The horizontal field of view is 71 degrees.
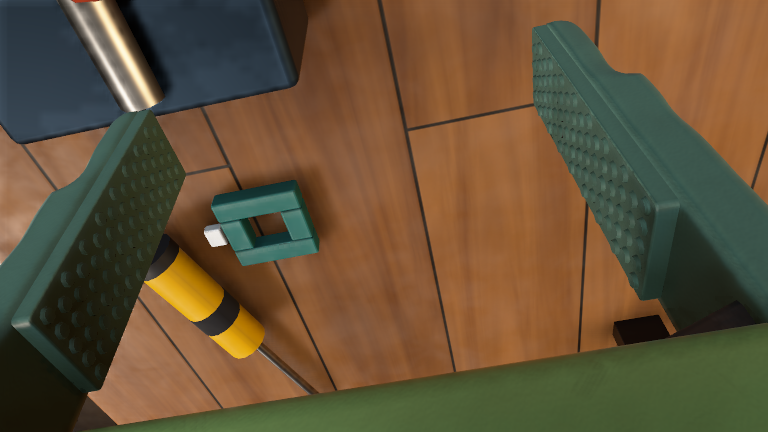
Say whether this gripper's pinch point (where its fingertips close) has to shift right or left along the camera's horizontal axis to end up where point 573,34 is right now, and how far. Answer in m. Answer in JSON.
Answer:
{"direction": "right", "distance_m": 0.053}

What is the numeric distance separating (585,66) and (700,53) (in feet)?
0.881

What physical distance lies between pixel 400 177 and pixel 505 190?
0.252 ft

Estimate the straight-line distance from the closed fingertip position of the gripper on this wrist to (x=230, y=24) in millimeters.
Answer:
104

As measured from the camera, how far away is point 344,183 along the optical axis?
37.2 cm

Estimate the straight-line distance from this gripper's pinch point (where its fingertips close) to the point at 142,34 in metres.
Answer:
0.126

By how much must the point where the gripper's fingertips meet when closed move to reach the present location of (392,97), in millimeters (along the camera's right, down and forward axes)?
(16, -44, 189)

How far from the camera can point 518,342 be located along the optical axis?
501 millimetres

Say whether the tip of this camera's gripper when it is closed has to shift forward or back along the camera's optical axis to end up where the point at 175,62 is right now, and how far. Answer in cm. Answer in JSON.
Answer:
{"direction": "forward", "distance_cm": 8.5}

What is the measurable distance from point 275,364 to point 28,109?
1.000ft

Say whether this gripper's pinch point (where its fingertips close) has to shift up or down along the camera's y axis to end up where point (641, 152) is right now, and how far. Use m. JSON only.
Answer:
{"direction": "down", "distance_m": 0.019}

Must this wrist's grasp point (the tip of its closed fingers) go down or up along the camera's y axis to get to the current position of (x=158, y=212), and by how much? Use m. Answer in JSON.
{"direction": "down", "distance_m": 0.029}

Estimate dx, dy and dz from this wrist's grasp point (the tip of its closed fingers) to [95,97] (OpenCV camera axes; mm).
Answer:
(-117, -23, 94)

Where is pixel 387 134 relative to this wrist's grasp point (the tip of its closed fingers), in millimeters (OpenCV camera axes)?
(13, -23, 206)

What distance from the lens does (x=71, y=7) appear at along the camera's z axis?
0.204m

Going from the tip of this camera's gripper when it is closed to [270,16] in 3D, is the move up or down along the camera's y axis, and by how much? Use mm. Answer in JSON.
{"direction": "up", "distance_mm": 52}

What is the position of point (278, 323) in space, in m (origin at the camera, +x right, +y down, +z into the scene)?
(-0.092, 0.093, 0.466)

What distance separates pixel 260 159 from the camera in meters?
0.356

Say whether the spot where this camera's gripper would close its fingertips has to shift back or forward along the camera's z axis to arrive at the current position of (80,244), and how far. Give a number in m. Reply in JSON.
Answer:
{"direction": "back", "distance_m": 0.041}

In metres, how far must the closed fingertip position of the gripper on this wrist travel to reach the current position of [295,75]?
0.103
